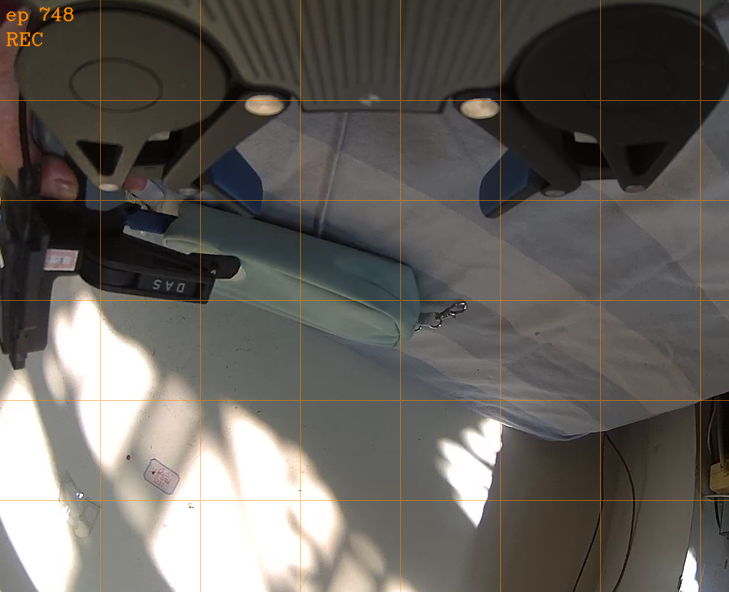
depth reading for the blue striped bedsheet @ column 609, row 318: 21 cm.
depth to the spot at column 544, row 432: 38 cm.
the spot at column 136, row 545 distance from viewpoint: 23 cm.
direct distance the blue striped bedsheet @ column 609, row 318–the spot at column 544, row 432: 23 cm.
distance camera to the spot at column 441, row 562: 31 cm.
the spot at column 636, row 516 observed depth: 33 cm.
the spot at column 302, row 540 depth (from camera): 29 cm.
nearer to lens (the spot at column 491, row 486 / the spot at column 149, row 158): The spot at column 149, row 158.
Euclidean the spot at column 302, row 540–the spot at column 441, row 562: 15 cm.
